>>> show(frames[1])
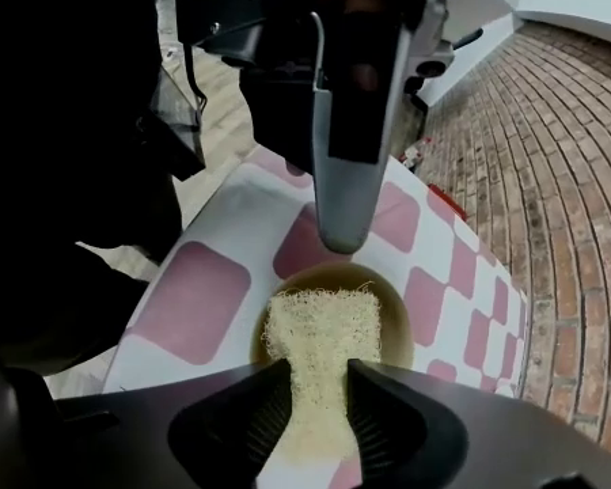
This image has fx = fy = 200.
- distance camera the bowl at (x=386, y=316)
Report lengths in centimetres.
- 14.7 cm
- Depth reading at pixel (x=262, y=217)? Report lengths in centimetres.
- 19.0 cm
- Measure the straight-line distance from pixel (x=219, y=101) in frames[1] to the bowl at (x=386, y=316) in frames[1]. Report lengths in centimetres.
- 149.1 cm
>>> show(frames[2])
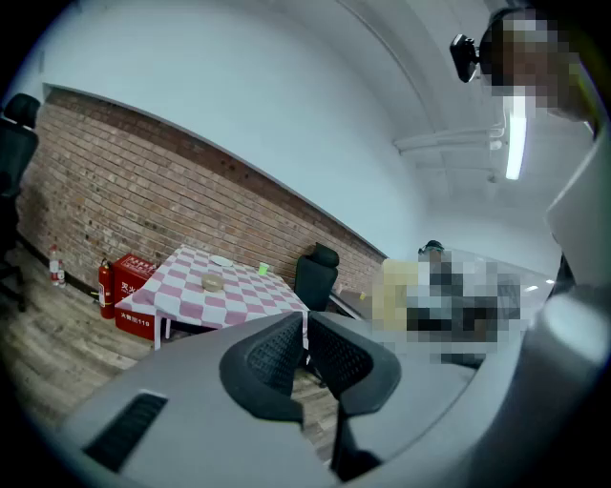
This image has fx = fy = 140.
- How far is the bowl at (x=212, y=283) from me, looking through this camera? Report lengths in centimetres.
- 59.5 cm
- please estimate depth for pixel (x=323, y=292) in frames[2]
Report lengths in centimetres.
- 145.2 cm
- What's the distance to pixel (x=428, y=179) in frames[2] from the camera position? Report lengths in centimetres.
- 234.3 cm
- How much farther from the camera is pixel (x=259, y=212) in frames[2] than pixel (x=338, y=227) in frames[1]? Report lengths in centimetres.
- 102.9 cm
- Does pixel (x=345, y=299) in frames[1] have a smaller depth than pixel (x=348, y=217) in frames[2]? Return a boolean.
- true
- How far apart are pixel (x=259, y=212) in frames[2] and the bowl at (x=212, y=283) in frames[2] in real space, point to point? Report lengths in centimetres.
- 69.9 cm
